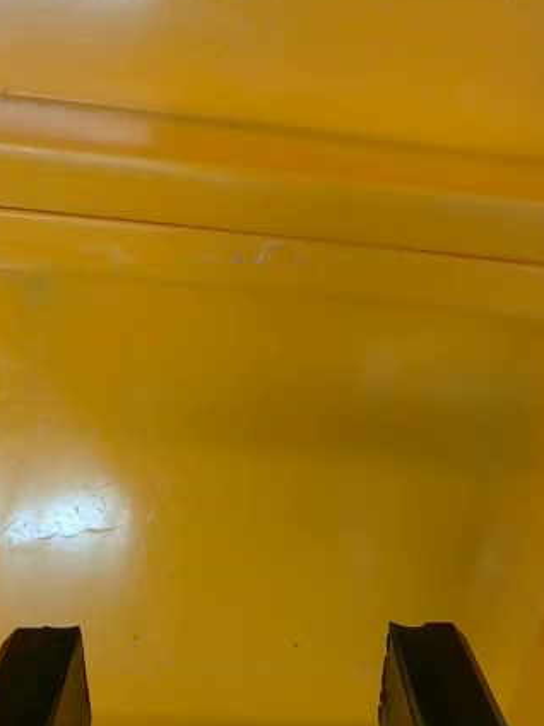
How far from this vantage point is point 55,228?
0.15 meters

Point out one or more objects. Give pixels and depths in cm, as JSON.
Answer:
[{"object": "empty bin floor", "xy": [259, 485], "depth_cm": 26.7}]

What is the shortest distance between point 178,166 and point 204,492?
0.487 ft

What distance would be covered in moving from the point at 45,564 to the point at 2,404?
0.07 m

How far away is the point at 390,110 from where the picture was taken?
0.698 ft

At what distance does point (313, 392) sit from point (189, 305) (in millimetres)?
57

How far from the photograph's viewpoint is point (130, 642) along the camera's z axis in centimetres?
29.4

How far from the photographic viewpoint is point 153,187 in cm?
15.3

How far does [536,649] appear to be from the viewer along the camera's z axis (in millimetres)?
312

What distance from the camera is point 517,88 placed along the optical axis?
21.4 centimetres

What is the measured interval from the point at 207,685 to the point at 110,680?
1.72 inches

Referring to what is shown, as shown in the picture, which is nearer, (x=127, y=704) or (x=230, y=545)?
(x=230, y=545)

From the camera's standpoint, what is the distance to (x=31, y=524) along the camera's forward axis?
26.4 cm

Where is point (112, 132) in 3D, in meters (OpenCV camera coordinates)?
(-0.048, -0.069, 0.196)

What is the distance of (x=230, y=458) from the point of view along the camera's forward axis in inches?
10.25

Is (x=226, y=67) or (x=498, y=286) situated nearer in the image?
(x=498, y=286)

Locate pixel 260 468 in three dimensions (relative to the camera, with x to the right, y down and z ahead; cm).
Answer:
(-0.5, 4.1, 26.4)

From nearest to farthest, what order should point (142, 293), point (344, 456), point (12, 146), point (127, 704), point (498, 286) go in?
point (12, 146)
point (498, 286)
point (142, 293)
point (344, 456)
point (127, 704)
